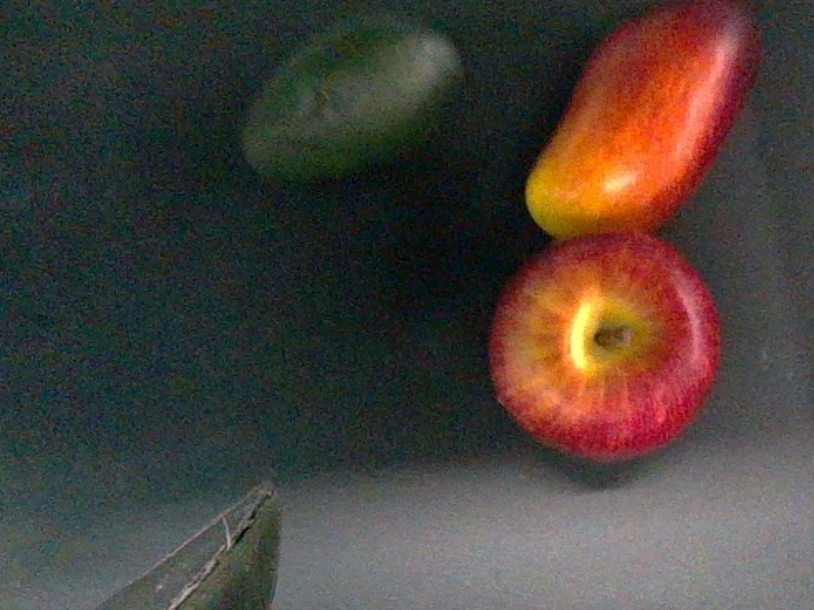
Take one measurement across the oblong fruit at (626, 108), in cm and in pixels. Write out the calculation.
Physical size ≈ 5.9 cm
Edges: (579, 83), (715, 155)
Apparent size = √((715 - 579)² + (155 - 83)²) = 154 px
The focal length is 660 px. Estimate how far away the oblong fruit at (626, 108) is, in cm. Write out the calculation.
Distance = focal length · physical size / apparent size = 660 · 5.9 / 154 = 25.3 cm
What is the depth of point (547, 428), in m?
0.211
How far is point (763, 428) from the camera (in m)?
0.261
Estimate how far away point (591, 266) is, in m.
0.210
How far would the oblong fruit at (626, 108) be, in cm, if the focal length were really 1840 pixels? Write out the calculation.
Distance = focal length · physical size / apparent size = 1840 · 5.9 / 154 = 70.5 cm
